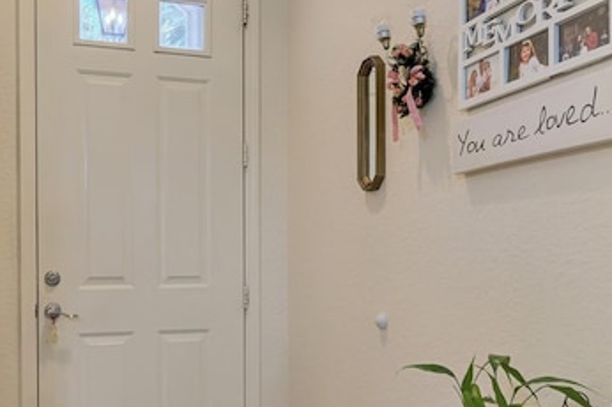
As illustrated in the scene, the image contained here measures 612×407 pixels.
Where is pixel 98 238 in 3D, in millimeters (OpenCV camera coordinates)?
(-849, 138, 2414)

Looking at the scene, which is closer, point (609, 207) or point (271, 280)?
point (609, 207)

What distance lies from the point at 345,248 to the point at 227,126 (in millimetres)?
816

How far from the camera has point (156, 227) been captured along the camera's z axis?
8.27 ft

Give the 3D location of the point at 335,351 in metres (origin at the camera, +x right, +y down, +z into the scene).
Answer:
(0.11, 0.56, 2.30)

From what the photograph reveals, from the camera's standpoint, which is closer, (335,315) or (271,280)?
(335,315)

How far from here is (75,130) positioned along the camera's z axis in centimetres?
242

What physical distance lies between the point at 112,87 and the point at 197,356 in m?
1.18

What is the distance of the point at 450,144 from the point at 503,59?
28 centimetres

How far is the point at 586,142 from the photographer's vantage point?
1.33 meters

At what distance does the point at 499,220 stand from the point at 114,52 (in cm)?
170

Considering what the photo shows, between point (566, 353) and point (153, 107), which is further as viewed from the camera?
point (153, 107)

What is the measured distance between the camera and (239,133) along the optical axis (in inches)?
107

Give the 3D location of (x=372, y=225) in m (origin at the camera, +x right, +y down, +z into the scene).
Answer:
(0.22, 0.08, 2.11)

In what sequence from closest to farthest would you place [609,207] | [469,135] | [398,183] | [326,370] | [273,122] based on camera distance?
1. [609,207]
2. [469,135]
3. [398,183]
4. [326,370]
5. [273,122]

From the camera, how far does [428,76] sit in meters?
1.85

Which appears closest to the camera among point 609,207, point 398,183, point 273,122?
point 609,207

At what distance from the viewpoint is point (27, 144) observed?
2320mm

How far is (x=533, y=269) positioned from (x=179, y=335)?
1.55 metres

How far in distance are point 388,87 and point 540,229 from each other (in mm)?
754

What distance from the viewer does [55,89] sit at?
7.87ft

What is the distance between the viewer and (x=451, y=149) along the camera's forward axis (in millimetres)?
1759

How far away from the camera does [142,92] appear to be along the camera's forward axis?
8.34ft
